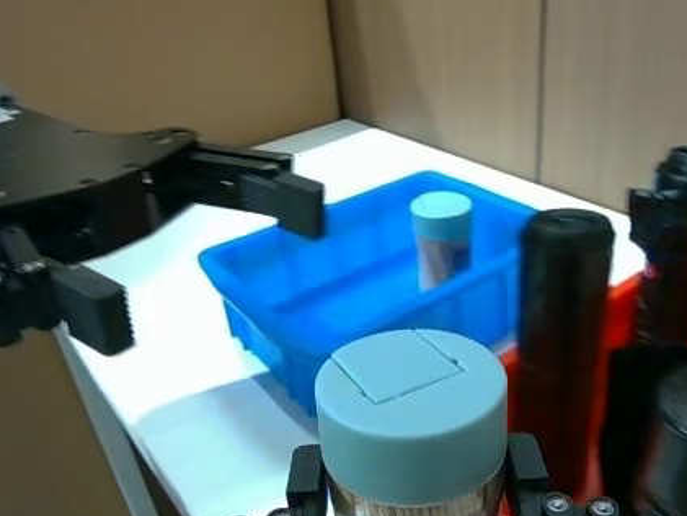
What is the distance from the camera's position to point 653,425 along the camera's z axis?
0.615 ft

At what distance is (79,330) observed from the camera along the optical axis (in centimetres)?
16.8

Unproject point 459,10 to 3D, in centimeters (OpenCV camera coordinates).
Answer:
(13.5, -28.8, 73.7)

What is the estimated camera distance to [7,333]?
16.7 cm

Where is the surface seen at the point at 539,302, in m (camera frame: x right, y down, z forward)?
(0.093, 0.021, 0.299)

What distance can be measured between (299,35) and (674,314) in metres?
0.697

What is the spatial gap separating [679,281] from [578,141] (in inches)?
13.13

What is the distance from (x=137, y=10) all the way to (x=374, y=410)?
0.761 m

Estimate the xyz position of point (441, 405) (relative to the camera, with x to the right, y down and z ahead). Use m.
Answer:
(0.022, 0.032, 0.139)

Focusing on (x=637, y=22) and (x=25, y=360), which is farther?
(x=25, y=360)

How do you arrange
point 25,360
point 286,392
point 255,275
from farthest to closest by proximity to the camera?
point 25,360
point 255,275
point 286,392

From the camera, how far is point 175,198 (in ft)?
0.775

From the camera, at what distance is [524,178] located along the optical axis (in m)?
0.752

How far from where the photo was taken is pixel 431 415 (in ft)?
0.451

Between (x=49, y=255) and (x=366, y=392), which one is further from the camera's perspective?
(x=49, y=255)

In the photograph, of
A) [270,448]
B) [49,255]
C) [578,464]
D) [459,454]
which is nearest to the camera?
[459,454]

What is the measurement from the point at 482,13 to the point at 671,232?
44.3 cm

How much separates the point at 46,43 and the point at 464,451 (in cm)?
75.3

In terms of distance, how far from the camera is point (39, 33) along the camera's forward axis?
2.401 ft

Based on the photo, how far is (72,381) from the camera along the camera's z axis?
85.9cm

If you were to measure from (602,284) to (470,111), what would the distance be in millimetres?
534

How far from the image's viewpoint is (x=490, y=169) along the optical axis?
0.791 meters

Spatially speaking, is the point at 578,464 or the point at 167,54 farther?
the point at 167,54
